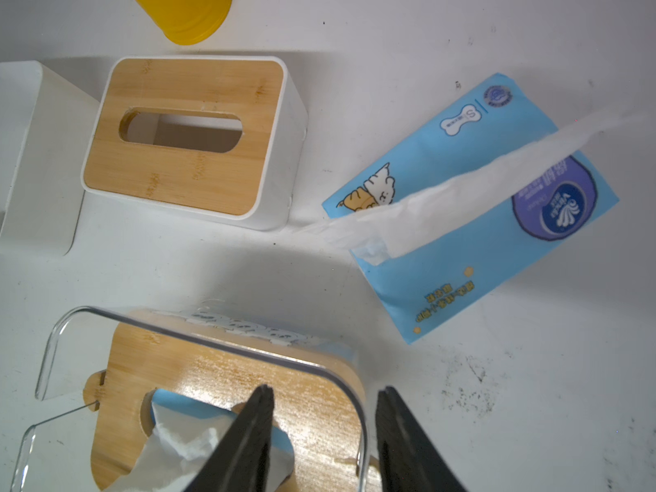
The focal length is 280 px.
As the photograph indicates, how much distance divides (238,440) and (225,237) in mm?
209

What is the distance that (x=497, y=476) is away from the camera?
0.630ft

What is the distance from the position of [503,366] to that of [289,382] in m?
0.153

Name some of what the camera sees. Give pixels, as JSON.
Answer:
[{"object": "clear tissue box", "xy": [196, 375]}]

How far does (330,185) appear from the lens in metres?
0.243

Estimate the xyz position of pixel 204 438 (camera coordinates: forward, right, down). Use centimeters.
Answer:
(14.2, -6.5, 9.4)

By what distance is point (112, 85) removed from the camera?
0.779 ft

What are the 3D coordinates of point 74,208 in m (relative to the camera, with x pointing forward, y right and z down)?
(0.295, -0.281, -0.039)

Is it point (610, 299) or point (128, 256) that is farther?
point (128, 256)

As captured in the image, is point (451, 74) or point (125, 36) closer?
point (451, 74)

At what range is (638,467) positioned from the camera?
179mm

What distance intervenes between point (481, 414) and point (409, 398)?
0.048 m

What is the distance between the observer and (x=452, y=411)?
0.202 metres

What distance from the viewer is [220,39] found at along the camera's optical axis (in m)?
0.292

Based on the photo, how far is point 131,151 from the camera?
22.2cm

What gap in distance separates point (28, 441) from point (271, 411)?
36.7 cm

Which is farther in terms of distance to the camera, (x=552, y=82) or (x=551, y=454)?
(x=552, y=82)

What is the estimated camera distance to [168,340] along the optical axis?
6.86 inches
